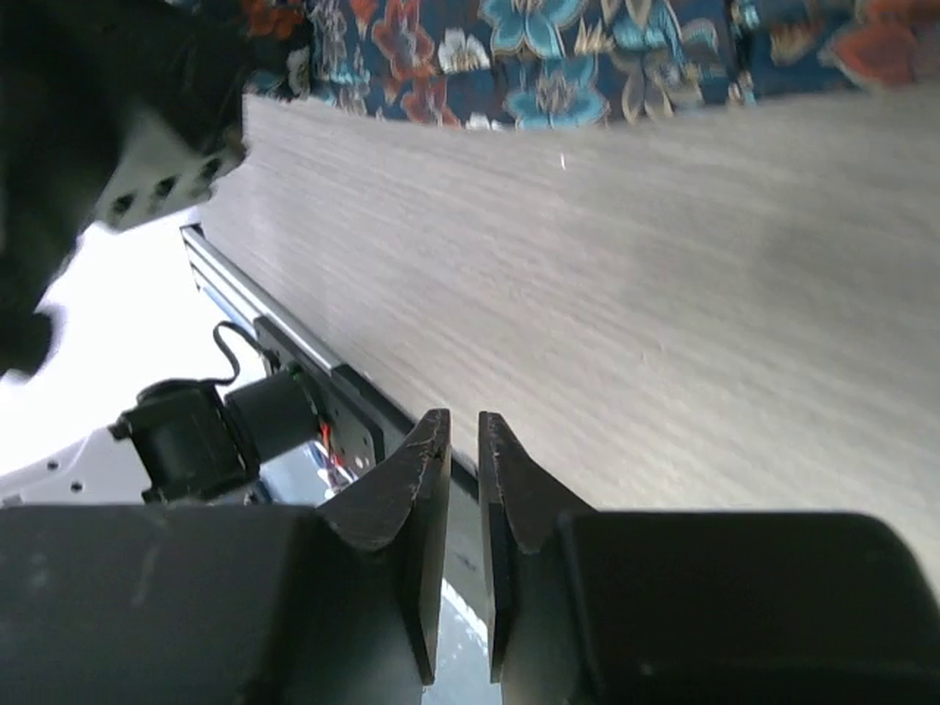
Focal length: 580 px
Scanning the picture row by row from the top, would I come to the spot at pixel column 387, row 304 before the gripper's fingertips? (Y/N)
Y
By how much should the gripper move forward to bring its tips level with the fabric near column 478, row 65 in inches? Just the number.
4.2
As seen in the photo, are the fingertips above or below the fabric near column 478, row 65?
below
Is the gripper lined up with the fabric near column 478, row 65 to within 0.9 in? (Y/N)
N
